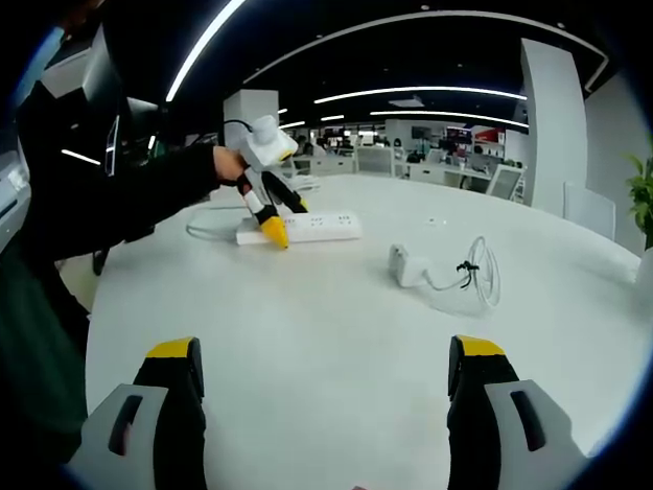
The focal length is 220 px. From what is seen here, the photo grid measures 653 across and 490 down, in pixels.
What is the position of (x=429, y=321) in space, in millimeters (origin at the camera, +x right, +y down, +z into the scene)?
(97, 71, 182)

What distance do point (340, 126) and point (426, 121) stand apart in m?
2.15

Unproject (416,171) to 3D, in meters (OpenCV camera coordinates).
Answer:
(0.961, -0.784, 2.138)

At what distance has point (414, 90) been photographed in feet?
12.02

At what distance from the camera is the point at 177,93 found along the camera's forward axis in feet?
10.01

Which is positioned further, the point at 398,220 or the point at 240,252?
the point at 398,220

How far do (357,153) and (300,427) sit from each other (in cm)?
257.3

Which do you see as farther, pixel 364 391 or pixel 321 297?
pixel 321 297

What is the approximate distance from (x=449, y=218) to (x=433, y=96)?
528.2cm

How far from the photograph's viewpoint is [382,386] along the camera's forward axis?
5.07 inches

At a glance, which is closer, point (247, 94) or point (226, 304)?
point (226, 304)

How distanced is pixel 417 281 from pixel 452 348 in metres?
0.14

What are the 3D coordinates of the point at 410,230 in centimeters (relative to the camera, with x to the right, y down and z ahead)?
(15.4, -2.7, 38.8)

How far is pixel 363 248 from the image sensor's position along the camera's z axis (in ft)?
1.08

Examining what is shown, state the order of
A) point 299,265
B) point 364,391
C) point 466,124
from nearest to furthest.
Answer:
point 364,391 < point 299,265 < point 466,124

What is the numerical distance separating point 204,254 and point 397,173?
7.756 ft

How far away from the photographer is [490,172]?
1.83m

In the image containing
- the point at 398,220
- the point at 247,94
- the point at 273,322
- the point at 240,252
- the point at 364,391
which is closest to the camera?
the point at 364,391

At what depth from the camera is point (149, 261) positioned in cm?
31.0

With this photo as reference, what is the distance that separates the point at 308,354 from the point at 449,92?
18.024 ft

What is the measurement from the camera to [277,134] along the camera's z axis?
30.7 centimetres

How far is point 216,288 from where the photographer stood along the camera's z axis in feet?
0.80

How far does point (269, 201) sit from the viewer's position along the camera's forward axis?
32.9cm
